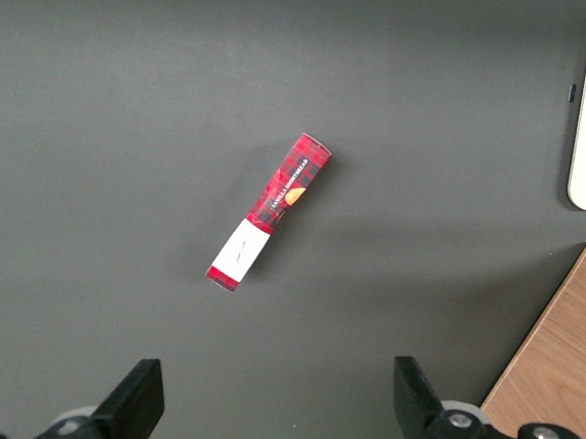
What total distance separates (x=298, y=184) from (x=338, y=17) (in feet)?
0.709

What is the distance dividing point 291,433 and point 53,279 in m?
0.436

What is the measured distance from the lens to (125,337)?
1.967ft

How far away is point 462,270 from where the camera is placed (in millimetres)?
570

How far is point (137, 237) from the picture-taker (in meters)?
0.565

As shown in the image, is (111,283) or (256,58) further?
(111,283)

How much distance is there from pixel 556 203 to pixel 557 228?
0.120 feet

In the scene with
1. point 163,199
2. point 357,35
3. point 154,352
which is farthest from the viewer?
point 154,352

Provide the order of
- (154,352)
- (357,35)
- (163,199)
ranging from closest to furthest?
(357,35) → (163,199) → (154,352)

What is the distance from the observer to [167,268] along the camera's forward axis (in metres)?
0.574

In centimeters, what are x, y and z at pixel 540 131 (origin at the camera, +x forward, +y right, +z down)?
(52.4, 33.1, -11.7)

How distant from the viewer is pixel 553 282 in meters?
0.572

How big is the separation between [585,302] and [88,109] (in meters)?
0.706

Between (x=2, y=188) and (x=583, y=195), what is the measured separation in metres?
0.799

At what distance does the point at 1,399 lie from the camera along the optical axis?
62.4cm

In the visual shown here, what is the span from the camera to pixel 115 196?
0.554 metres

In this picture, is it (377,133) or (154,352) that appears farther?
(154,352)

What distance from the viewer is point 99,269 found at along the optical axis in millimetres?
575

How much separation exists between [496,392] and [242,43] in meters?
0.619

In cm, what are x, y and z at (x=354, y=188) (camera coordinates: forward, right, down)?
(54.5, 8.5, -4.3)

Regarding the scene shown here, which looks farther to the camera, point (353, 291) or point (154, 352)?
point (154, 352)

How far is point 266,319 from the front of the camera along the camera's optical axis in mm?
589

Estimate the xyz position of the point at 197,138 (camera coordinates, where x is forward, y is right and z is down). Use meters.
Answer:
(0.535, -0.126, -0.106)
